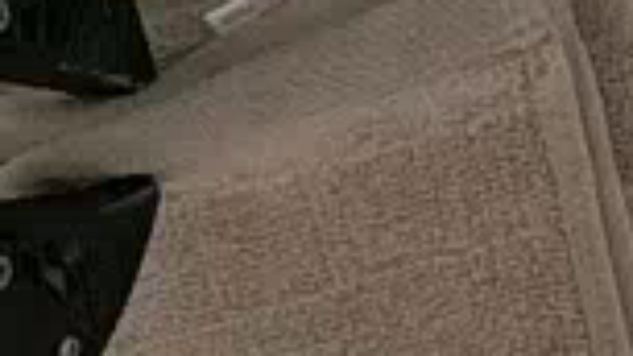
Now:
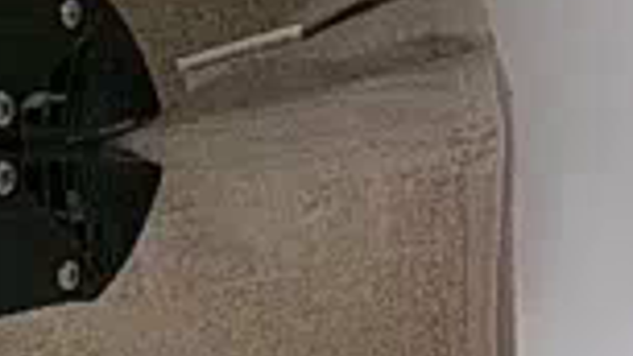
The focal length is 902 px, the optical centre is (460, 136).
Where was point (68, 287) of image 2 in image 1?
on the gripper
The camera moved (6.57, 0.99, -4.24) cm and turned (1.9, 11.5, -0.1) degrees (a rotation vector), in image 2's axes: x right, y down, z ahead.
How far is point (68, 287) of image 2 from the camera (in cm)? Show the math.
In image 1: it moves with the camera, so can't triangulate
Depth ≈ 17.2 cm
